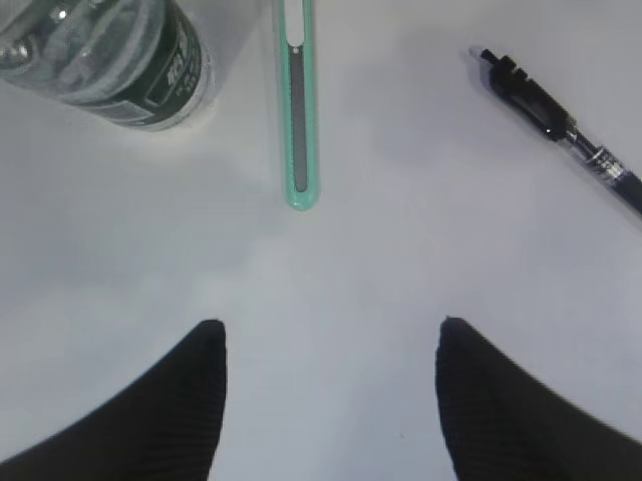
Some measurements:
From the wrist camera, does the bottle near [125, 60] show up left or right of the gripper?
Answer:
left
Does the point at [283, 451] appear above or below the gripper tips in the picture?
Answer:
below
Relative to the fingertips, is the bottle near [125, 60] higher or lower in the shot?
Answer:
higher
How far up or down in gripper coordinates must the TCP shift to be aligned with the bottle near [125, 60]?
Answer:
0.065 m up
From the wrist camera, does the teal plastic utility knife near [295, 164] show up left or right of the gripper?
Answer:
left
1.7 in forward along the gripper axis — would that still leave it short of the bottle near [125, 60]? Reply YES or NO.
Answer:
YES
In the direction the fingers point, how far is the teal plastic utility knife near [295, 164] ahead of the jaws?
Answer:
0.145 m
